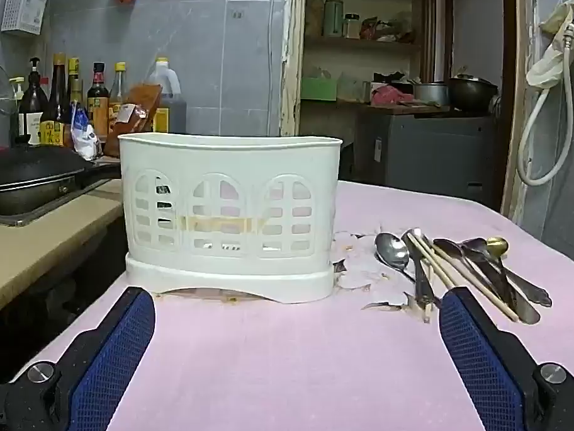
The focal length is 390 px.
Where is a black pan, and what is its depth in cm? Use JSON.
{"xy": [26, 174], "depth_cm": 52.8}
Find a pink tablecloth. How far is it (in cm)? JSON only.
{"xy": [291, 391], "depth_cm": 19.9}
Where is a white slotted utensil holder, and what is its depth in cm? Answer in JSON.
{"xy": [229, 215], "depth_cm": 29.2}
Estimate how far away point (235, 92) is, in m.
1.00
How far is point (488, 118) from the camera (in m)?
1.40
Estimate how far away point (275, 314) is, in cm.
28.6
